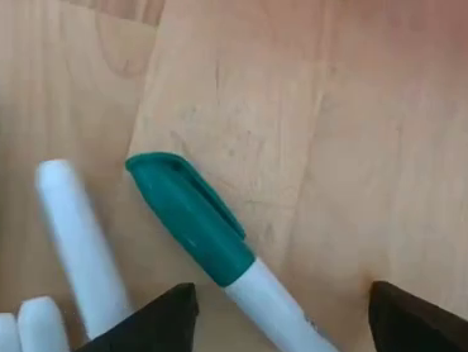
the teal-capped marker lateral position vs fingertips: Left by 0.4 in.
